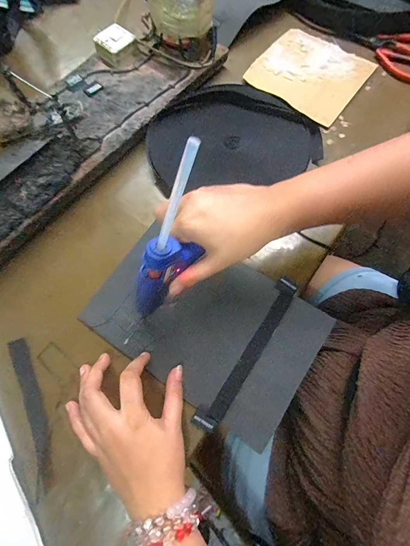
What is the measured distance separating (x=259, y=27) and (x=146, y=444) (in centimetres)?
64.3

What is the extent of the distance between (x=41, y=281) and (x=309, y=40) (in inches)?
22.19

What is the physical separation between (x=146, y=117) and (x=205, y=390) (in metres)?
0.36

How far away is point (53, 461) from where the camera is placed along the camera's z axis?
0.28 meters

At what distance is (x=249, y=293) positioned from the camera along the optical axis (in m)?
0.34

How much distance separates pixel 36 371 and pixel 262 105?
45.1cm

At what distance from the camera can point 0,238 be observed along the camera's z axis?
0.33 meters

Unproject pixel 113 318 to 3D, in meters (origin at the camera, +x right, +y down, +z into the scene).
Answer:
(-0.105, 0.052, 0.327)

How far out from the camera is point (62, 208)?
352 mm

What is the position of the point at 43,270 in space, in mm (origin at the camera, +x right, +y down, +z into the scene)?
(-192, -3, 341)

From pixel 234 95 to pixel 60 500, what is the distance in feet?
1.74

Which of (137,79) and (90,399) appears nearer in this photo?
(90,399)

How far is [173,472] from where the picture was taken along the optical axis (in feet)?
0.83

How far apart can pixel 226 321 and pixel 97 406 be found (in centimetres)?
15.7

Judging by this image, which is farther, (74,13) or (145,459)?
(74,13)

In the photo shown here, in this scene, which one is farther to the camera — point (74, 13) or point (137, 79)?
point (74, 13)

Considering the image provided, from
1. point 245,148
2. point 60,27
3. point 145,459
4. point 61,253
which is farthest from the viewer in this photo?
point 60,27

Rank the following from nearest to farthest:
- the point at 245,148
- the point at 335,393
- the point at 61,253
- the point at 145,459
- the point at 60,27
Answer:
the point at 145,459
the point at 335,393
the point at 61,253
the point at 245,148
the point at 60,27

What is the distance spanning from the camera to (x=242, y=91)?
423 mm

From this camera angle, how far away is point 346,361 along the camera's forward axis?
1.045ft

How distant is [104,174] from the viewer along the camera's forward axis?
1.227ft

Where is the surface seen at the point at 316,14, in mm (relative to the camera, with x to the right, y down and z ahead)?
(198, -459, 509)

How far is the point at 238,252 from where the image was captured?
248 mm
